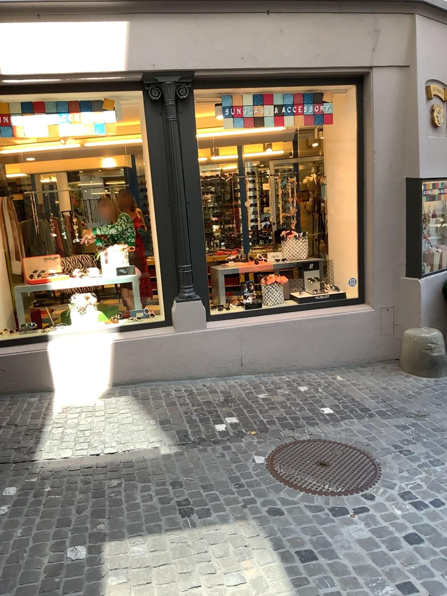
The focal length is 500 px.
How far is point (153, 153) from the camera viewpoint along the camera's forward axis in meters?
4.49

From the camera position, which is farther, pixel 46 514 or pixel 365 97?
pixel 365 97

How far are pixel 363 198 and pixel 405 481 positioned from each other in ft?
9.34

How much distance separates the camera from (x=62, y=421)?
3.95 meters

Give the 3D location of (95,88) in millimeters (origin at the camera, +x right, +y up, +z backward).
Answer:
(-1108, 1785, -4277)

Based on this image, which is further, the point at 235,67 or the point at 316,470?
the point at 235,67

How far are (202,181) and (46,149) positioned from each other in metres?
1.46

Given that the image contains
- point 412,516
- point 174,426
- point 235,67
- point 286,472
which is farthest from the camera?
point 235,67

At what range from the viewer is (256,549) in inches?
94.0

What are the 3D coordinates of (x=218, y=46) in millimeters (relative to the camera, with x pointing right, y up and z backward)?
(-48, 2151, -4289)

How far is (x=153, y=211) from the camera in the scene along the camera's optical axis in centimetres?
461

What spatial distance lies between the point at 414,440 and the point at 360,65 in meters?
3.34

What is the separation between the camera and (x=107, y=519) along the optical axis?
2668mm

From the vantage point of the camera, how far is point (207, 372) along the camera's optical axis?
488 centimetres

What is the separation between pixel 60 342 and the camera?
4.53 m

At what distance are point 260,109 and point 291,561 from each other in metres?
3.78

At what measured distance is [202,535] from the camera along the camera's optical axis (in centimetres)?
250

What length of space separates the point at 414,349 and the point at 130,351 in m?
2.70

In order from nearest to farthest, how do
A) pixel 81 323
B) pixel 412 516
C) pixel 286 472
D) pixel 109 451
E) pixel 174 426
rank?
pixel 412 516, pixel 286 472, pixel 109 451, pixel 174 426, pixel 81 323

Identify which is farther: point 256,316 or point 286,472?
point 256,316

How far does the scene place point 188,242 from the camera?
4.73 m

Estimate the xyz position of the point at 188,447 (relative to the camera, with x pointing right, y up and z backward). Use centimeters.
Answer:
(-25, -106, -351)

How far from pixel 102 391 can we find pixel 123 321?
70 centimetres
